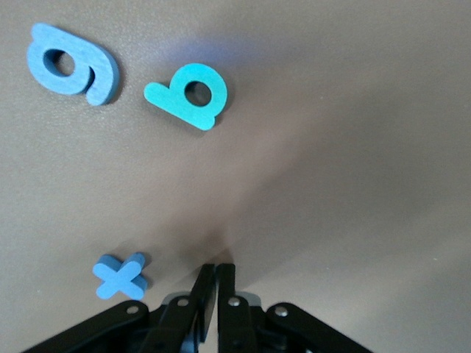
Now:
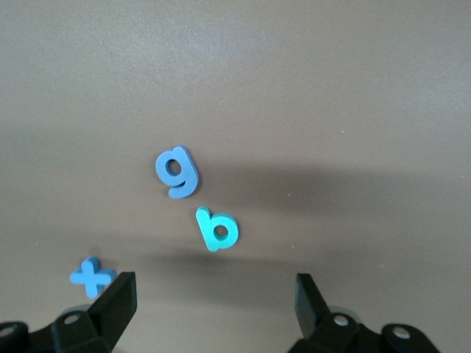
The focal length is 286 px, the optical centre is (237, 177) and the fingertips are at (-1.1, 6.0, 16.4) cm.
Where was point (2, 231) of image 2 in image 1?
out of view
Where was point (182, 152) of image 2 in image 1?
[48, 28]
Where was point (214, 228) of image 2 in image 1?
[185, 94]
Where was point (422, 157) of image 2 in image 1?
out of view
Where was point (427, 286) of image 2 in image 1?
out of view
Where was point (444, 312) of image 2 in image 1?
out of view
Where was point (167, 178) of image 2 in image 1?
[67, 84]
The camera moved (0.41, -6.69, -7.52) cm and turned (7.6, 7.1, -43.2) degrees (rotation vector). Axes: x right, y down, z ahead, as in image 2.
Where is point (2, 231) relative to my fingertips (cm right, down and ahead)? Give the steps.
Same point in image 1: out of view, so can't triangulate
Estimated depth ≈ 20.7 cm
Right of the camera ≈ -17.2 cm
Down from the camera ≈ 3.9 cm
Offset = (right, down, depth) − fingertips = (-17.2, 3.9, 20.7) − (-1.1, 6.0, 16.4) = (-16.1, -2.1, 4.3) cm
Between the fingers? no
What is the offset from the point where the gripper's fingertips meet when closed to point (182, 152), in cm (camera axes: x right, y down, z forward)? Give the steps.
Same point in image 1: (48, 28)
Lens distortion: small
Without the rotation = (48, 28) rotated by (-7.6, -7.1, 43.2) degrees = (157, -33)
Disparity in y = -33 − 152 = -185 px
Pixels from centre = -33 − 177 = -210 px
Depth = (focal length × move down − pixels from centre × move ahead) ÷ disparity = (286 × (-6.69) − (-210) × (-7.52)) ÷ (-185) = (-1913.34 − 1579.2) ÷ (-185) = -3492.54 ÷ (-185) = 18.9 cm
Right of the camera = (x − centre x) × depth ÷ focal length = (182 − 237) × 18.9 ÷ 286 = -3.6 cm
Down from the camera = (y − centre y) × depth ÷ focal length = (152 − 177) × 18.9 ÷ 286 = -1.7 cm
Offset = (right, down, depth) − fingertips = (-3.6, -1.7, 18.9) − (-1.1, 6.0, 16.4) = (-2.5, -7.7, 2.5) cm
Between the fingers? no
